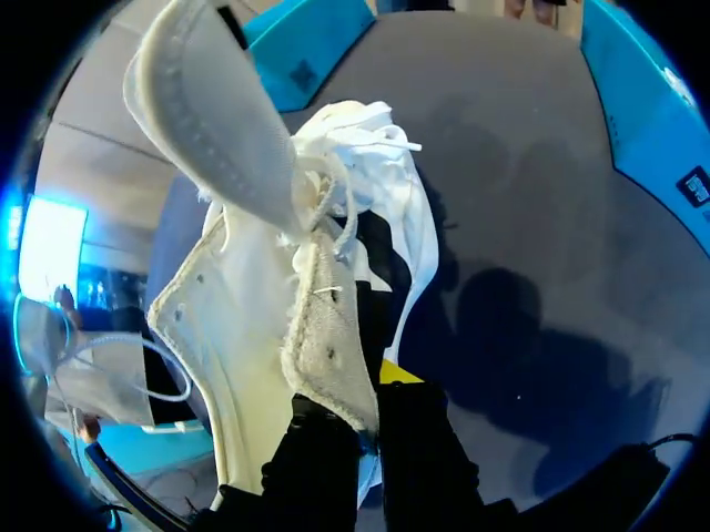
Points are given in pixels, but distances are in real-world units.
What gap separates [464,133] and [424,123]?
0.045 meters

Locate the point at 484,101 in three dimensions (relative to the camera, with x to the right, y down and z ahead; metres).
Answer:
(0.124, -0.187, 0.182)

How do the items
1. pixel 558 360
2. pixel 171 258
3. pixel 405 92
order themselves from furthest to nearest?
pixel 171 258 > pixel 405 92 > pixel 558 360

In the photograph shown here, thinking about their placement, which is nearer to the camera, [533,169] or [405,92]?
[533,169]

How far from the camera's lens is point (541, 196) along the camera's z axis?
15.8cm

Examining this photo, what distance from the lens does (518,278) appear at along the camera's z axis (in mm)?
163

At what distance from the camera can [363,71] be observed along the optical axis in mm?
250

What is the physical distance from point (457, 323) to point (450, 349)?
23 mm

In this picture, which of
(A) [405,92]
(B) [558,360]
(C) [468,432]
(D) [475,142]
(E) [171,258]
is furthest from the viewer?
(E) [171,258]

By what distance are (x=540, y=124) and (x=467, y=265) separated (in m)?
0.178

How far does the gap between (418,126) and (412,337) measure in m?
0.211

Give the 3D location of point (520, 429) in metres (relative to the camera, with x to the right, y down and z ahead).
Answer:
(0.135, 0.141, 0.142)

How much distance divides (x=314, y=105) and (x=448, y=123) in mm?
204

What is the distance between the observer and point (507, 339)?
0.162 m

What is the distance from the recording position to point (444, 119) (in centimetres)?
19.9

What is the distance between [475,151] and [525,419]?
25.2cm

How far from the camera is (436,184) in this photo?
198mm

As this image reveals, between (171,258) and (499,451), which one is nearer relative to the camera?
(499,451)

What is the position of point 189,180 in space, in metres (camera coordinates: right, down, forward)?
(-0.470, -0.239, 0.433)

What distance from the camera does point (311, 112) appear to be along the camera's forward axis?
0.275m

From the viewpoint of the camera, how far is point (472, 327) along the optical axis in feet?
0.574

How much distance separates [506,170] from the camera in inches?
6.79

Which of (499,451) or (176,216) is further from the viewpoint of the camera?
(176,216)
